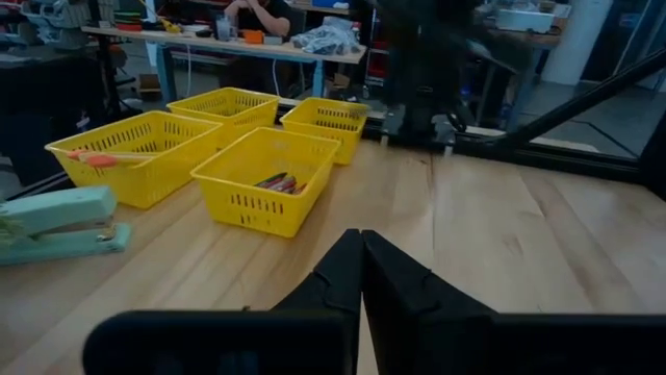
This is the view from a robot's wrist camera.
Q1. Which is at a greater distance from the camera, the point at (x=263, y=96) or the pale green stapler at (x=57, y=225)?
A1. The point at (x=263, y=96)

Q2. camera to the point at (x=82, y=324) distance pls
(in cm) Roughly is fine.
A2. 23 cm

Q3. Judging by depth only, is the point at (x=562, y=180) nearer to the viewer than the point at (x=85, y=222)?
A3. No

Q4. Is the gap between the camera and the point at (x=250, y=27) smaller than 110 cm?
A4. No

Q5. Less than 100 cm from the camera: is that where the point at (x=23, y=29) is?
A5. No

Q6. The point at (x=562, y=180) and the pale green stapler at (x=57, y=225): distance, in cm? Roughly is fine.
A6. 63 cm

Q7. Report the depth value at the point at (x=67, y=159). (in cm) Roughly is fine.
A7. 33 cm

